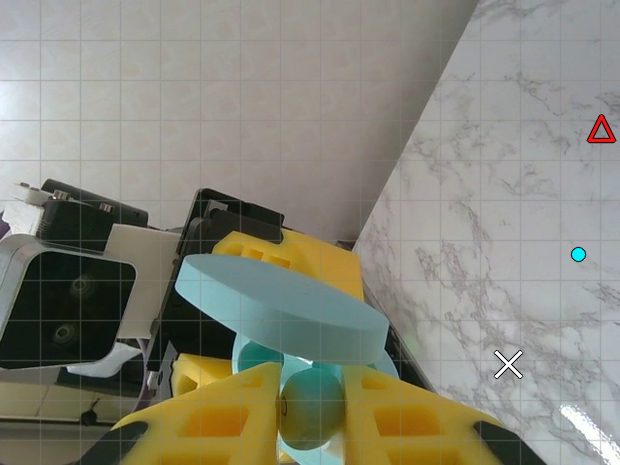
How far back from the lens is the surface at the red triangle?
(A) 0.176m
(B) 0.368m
B
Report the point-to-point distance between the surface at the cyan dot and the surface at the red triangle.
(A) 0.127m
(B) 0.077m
A
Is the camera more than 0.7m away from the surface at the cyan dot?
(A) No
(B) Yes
A
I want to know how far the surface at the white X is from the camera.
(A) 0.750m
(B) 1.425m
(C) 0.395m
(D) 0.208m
C
